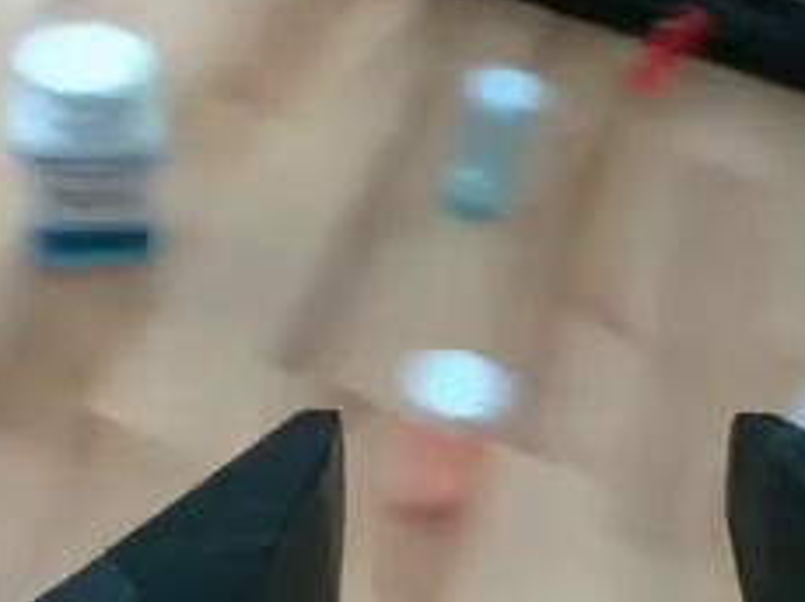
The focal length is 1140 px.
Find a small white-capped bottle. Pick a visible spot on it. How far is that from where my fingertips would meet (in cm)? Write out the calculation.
Where the fingertips would meet: pixel (543, 458), depth ≈ 11.0 cm
Small white-capped bottle: pixel (89, 145), depth ≈ 37.5 cm
Forward = object depth − fingertip depth = 37.5 − 11.0 = 26.5 cm
Right of the fingertips ≈ -12.5 cm
Down from the fingertips ≈ -5.7 cm
Total distance = √(forward² + right² + down²) = √(26.5² + (-12.5)² + (-5.7)²) = 29.8 cm
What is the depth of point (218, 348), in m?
0.40
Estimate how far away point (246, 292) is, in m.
0.42
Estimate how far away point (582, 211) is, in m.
0.48
